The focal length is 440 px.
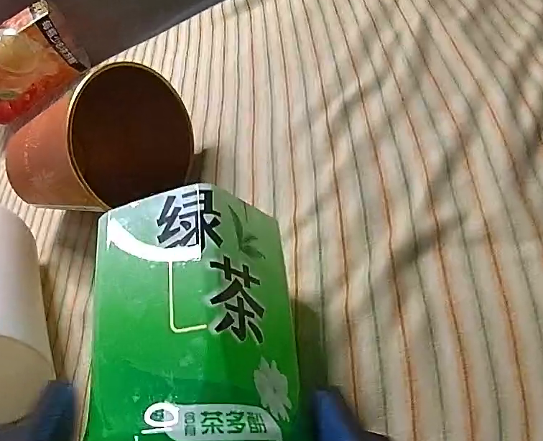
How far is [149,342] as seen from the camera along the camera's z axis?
0.302ft

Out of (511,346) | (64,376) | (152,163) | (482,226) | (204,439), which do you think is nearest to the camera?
(204,439)

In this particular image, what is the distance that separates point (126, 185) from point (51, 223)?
0.071m

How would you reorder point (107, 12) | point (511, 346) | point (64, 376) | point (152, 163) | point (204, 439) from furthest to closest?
point (107, 12) → point (152, 163) → point (64, 376) → point (511, 346) → point (204, 439)

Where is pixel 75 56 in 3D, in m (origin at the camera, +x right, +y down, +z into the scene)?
(-0.148, -0.135, 0.310)

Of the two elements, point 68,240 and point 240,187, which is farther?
point 68,240

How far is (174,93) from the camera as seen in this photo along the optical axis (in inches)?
8.06

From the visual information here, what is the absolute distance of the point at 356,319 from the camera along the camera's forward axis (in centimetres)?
14.3

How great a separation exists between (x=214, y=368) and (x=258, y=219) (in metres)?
0.046

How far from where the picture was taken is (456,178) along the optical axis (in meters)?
0.158

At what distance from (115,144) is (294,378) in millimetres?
142

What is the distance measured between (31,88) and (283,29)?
205 millimetres

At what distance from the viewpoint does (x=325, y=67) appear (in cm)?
21.7

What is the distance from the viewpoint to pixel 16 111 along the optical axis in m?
0.316

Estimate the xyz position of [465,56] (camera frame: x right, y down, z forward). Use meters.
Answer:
(0.093, -0.078, 0.185)

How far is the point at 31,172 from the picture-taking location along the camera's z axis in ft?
0.607

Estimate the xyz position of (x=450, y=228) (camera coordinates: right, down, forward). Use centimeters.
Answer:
(6.4, 0.1, 14.8)

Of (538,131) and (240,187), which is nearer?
(538,131)

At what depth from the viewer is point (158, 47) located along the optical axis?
0.296 metres

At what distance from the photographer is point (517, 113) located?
160mm

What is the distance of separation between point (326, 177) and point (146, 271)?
0.098 meters

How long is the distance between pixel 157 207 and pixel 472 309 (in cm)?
10.1

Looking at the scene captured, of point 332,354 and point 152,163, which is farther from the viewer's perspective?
point 152,163
